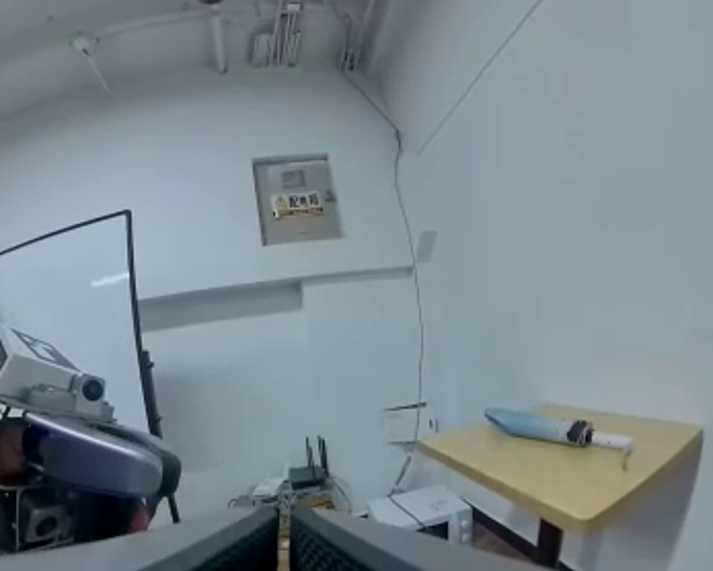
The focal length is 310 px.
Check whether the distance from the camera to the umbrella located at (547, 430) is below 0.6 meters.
No
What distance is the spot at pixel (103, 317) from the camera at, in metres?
0.91
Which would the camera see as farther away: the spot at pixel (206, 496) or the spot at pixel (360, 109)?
spot at pixel (360, 109)
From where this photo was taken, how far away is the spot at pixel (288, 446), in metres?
1.53
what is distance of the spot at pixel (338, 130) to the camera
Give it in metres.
1.96
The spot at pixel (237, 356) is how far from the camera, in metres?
1.58
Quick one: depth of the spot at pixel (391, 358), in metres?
1.75
